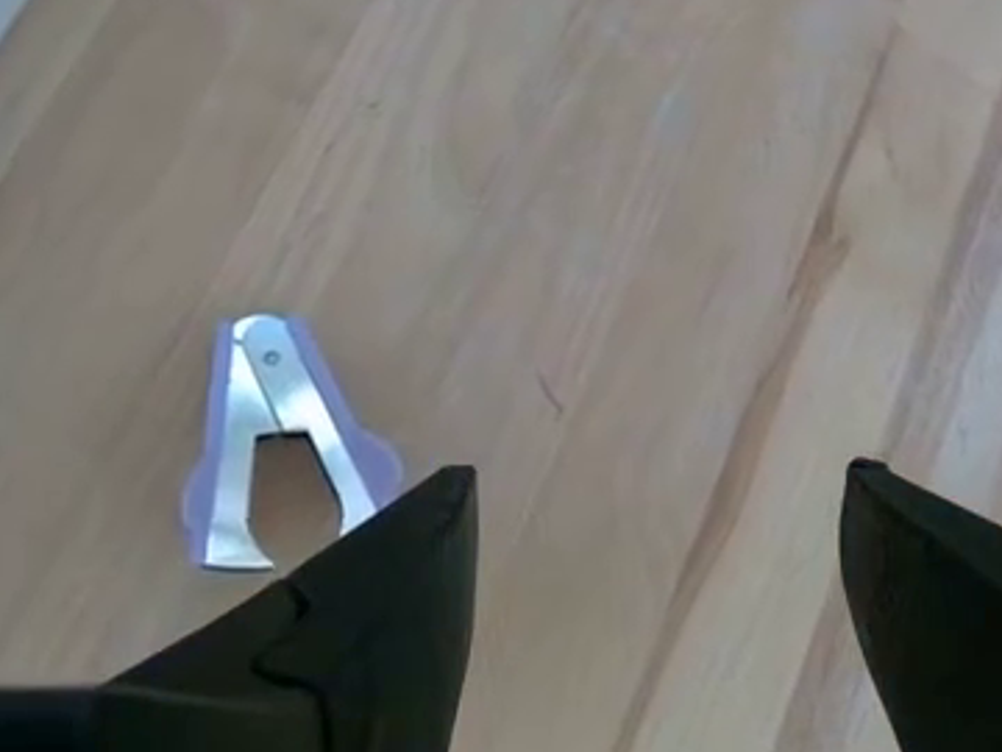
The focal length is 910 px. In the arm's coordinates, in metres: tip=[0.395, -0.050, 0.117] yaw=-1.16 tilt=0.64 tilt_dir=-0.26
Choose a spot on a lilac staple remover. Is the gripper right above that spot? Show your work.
Lilac staple remover: pixel (274, 380)
Spot straight below the gripper: (407, 480)
Gap right in the image ≈ -0.033 m
Gap up in the image ≈ 0.021 m
Image right, in the arm's axes = (cos(yaw), sin(yaw)) = (cos(-1.16), sin(-1.16)) = (0.399, -0.917)
Image up, in the arm's axes = (-sin(yaw), cos(yaw)) = (0.917, 0.399)
Move = gap right * image right + gap up * image up = -0.033 * (0.399, -0.917) + 0.021 * (0.917, 0.399) = (0.006, 0.039) m
New position = tip + move = (0.395, -0.050) + (0.006, 0.039) = (0.401, -0.011) m
Distance to move = sqrt(0.006^2 + 0.039^2) = 0.039 m
Lined up (within 0.02 m)? 0.039 >= 0.02, so no
